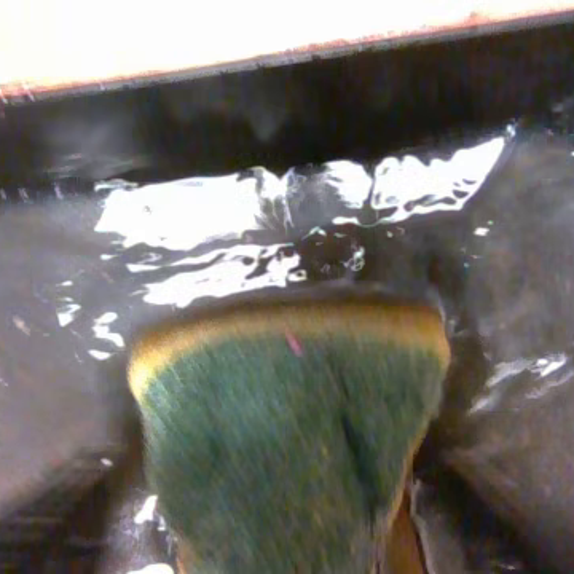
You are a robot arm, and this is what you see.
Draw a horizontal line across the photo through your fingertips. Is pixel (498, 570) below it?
yep
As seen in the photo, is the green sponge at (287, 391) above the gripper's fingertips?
yep
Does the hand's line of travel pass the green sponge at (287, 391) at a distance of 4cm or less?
yep
